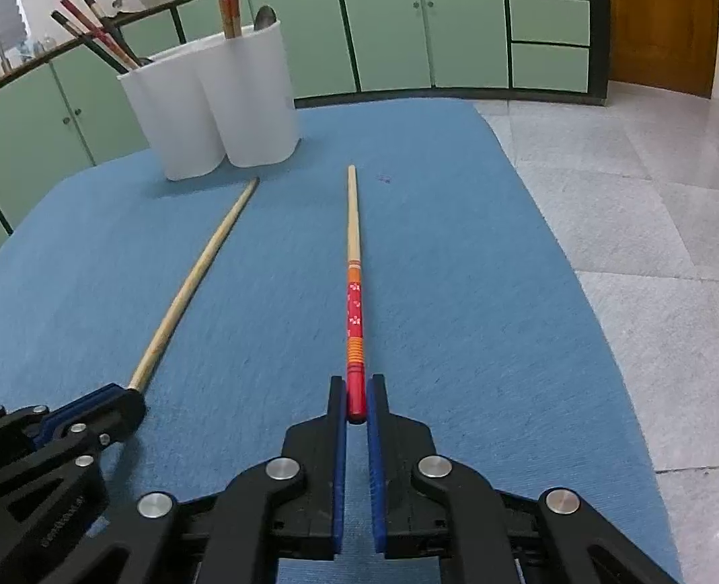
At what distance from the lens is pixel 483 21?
1.422 metres

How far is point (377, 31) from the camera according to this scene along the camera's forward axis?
1586 mm

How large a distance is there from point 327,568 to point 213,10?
2263 mm

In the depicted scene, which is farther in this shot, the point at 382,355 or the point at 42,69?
the point at 42,69

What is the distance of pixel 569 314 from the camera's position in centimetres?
17.9

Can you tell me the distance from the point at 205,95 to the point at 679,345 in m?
0.922

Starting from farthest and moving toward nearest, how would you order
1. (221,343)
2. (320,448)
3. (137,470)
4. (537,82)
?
(537,82) > (221,343) > (137,470) > (320,448)

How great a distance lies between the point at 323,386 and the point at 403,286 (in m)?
0.068

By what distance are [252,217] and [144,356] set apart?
0.131m

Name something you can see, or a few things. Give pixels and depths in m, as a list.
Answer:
- white holder (214, 107): 0.311 m
- plain chopstick (194, 281): 0.239 m

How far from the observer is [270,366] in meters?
0.187

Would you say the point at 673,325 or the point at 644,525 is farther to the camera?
the point at 673,325

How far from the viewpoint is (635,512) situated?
0.108 meters

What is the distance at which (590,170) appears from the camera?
3.803 feet

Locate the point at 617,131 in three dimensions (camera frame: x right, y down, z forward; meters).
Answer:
(1.044, -0.641, 1.340)

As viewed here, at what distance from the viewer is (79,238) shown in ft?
1.069

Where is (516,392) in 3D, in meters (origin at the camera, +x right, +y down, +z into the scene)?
(0.064, 0.041, 0.156)

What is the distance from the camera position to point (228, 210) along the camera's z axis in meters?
0.300
